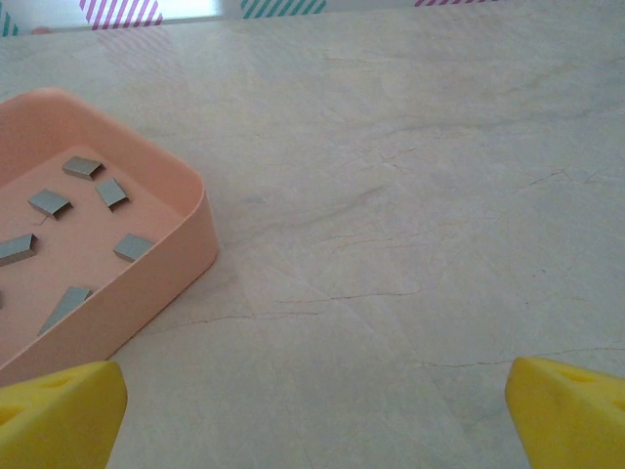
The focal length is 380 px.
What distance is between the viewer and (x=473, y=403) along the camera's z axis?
14.6cm

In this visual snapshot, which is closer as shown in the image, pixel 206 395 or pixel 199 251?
pixel 206 395

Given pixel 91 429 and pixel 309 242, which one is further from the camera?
pixel 309 242

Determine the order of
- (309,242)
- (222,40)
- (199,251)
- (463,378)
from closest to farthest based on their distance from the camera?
(463,378)
(199,251)
(309,242)
(222,40)

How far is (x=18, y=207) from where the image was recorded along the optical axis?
0.794ft

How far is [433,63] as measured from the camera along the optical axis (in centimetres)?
30.1

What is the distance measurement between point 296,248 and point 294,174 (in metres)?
0.057

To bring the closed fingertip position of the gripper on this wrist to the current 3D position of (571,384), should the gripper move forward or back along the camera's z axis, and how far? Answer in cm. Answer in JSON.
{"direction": "back", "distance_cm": 2.0}

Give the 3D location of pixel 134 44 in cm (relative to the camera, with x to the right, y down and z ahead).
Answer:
(-17.3, -19.0, 37.8)

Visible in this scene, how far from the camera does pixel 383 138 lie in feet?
0.818

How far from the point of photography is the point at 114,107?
30.8 centimetres

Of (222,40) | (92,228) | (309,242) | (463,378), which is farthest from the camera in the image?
(222,40)

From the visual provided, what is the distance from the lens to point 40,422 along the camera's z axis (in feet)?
0.218

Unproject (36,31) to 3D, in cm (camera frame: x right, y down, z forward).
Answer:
(-30.8, -23.2, 43.2)

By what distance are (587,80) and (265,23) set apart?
0.281 metres

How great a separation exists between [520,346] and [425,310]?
40 millimetres

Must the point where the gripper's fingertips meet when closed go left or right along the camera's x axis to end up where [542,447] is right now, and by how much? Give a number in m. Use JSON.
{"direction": "right", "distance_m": 0.048}

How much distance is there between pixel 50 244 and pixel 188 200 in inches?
3.67

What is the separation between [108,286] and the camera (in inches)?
5.67

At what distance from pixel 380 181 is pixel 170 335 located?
0.460 feet

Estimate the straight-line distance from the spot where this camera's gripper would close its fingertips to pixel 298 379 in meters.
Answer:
0.070

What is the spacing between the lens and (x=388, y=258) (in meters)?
0.191

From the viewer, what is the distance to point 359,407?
14.9cm

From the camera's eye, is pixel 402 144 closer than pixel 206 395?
No

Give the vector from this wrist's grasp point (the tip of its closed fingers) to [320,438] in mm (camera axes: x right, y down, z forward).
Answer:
(3, 41, 51)

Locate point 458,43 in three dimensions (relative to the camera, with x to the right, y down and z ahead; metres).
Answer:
(0.125, -0.159, 0.316)
